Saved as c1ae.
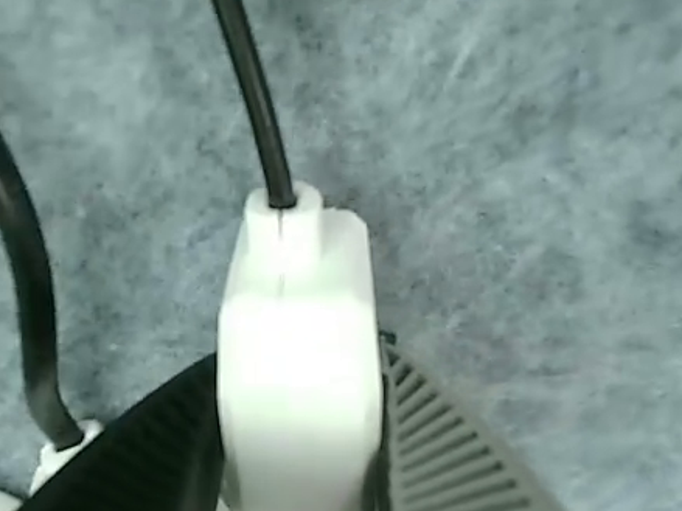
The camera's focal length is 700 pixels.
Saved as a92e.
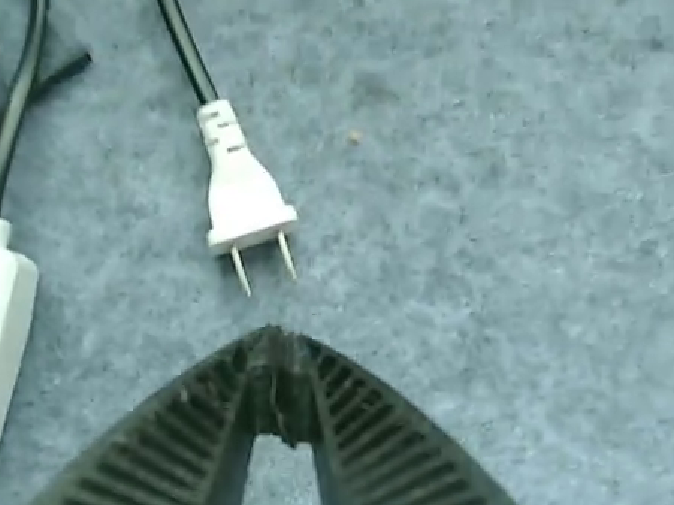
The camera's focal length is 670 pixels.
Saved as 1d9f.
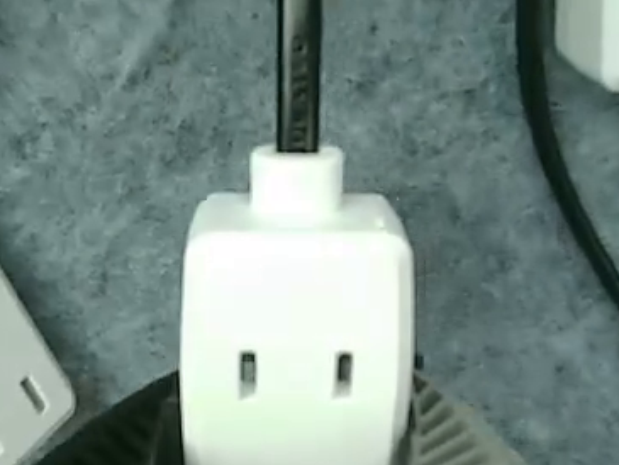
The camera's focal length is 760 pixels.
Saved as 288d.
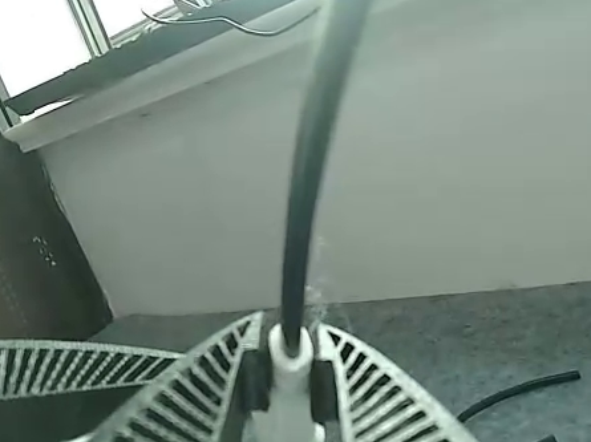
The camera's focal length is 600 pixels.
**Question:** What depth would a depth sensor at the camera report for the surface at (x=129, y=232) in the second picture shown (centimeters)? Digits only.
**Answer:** 18.0

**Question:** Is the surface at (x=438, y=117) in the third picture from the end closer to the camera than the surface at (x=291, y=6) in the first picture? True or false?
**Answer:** false

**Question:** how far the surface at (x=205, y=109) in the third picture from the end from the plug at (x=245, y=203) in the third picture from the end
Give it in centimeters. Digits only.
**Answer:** 2.9

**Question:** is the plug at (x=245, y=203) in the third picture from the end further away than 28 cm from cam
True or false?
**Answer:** false

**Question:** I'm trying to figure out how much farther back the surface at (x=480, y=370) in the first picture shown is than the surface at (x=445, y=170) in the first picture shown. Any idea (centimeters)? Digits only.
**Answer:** 2.7

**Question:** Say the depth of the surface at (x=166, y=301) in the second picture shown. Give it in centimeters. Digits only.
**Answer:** 17.8

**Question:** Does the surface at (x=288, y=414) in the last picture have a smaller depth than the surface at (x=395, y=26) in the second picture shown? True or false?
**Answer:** true

